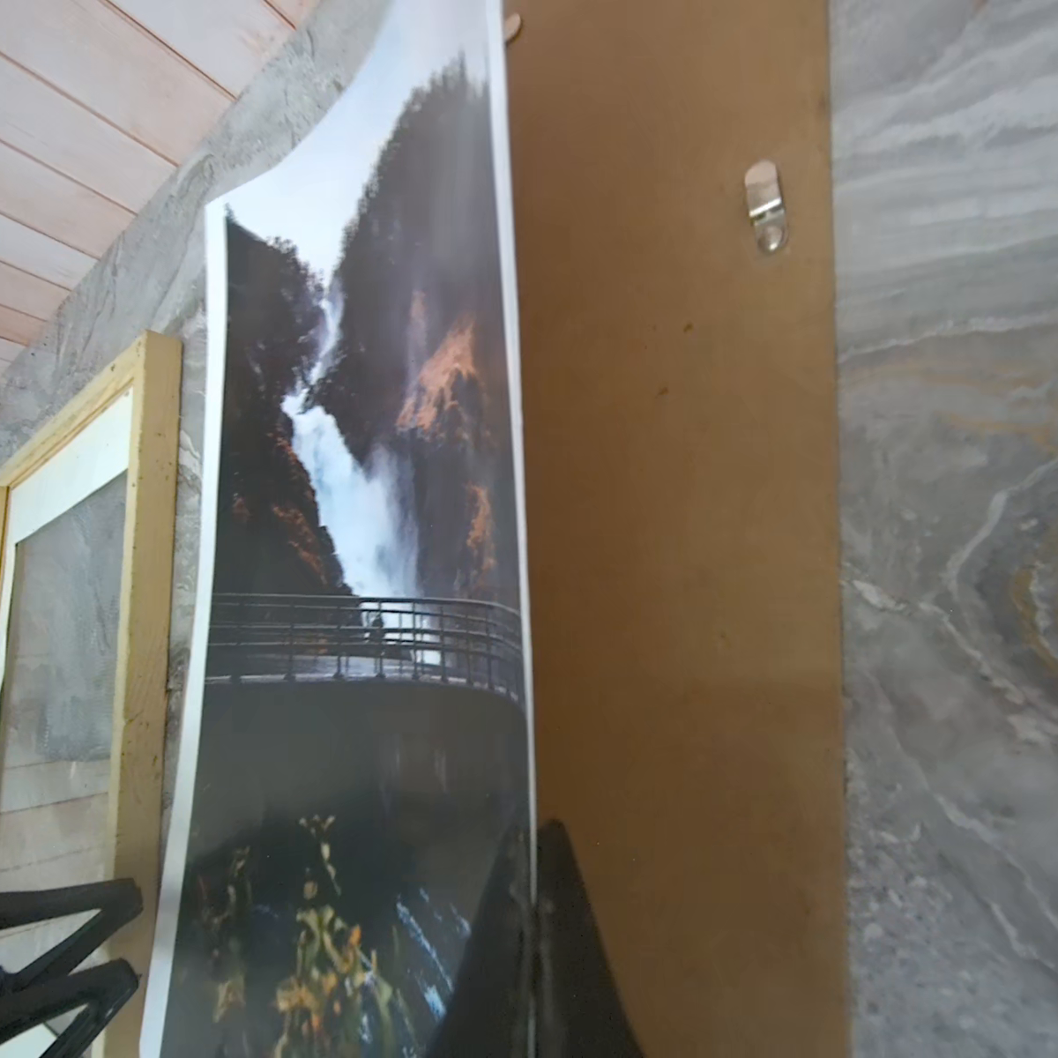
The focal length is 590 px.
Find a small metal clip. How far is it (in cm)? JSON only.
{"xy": [767, 214], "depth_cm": 14.8}
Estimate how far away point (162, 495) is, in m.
0.34
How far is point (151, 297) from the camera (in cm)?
40.1
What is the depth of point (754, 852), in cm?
13.2
